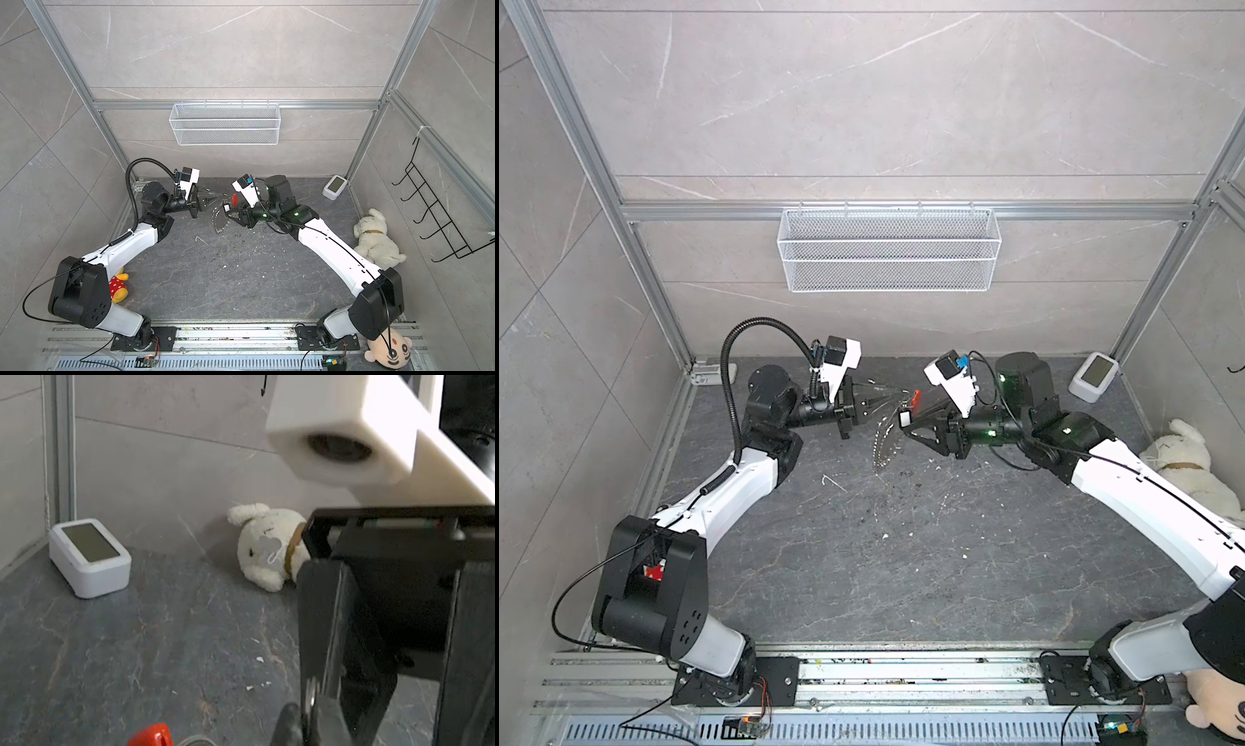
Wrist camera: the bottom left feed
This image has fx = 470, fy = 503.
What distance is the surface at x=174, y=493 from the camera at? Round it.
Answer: 82 cm
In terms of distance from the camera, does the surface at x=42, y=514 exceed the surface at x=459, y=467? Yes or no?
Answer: yes
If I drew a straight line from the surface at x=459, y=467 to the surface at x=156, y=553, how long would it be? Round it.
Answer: 71 cm
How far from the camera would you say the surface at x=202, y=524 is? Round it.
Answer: 84 cm
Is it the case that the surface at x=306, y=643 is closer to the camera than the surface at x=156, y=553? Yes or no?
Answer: yes
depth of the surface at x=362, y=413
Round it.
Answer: 10 cm
